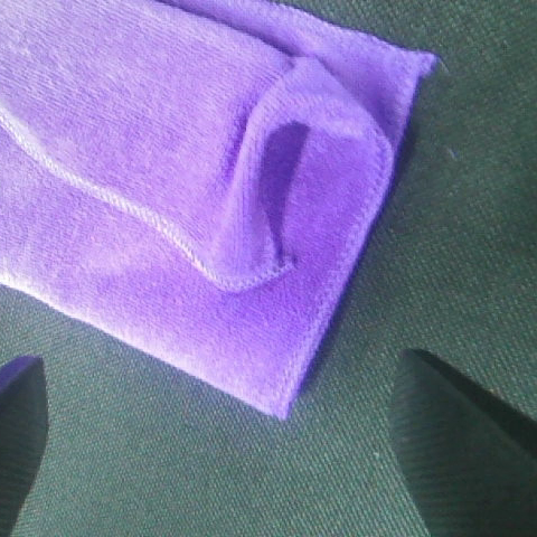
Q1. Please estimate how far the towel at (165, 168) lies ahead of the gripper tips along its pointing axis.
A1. 9.9 centimeters forward.

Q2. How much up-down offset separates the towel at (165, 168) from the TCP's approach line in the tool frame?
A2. 2.7 centimeters up.

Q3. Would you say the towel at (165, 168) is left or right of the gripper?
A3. Left.

